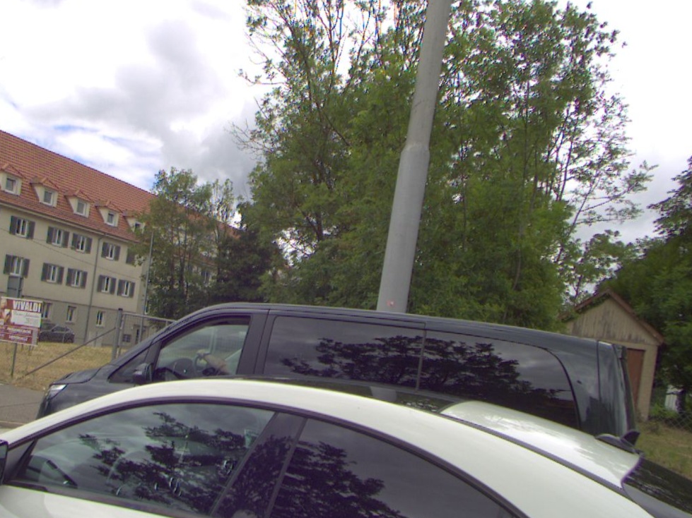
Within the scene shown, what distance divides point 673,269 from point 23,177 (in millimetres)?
43755

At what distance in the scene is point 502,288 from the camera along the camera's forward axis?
12804mm

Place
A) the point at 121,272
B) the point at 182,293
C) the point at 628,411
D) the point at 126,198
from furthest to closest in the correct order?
1. the point at 126,198
2. the point at 121,272
3. the point at 182,293
4. the point at 628,411

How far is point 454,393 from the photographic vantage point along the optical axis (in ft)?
7.99

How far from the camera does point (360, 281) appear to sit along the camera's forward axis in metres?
12.0

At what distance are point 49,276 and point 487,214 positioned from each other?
49733 mm

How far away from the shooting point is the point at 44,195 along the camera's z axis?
52.5 meters

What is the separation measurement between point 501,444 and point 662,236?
26.0 meters

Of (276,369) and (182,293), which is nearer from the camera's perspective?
(276,369)

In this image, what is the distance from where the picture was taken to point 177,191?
142ft

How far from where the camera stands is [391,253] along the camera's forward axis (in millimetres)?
9877

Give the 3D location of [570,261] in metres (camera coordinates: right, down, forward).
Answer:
(5.81, 0.14, 19.98)

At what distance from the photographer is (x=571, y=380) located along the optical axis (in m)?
4.19

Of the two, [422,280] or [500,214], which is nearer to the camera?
[422,280]

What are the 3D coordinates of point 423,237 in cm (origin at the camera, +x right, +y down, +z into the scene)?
(115, -30, 1129)

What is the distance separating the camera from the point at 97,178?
207 feet

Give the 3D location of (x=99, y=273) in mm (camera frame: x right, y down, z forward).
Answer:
(-21400, 1057, 58243)

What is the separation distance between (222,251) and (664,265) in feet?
95.1

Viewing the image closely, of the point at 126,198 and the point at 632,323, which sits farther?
the point at 126,198

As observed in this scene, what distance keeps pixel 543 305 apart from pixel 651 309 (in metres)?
10.6

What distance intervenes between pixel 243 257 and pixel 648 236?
2833 cm

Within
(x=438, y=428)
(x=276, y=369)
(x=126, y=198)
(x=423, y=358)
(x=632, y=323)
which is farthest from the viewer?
(x=126, y=198)

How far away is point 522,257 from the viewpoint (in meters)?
12.8
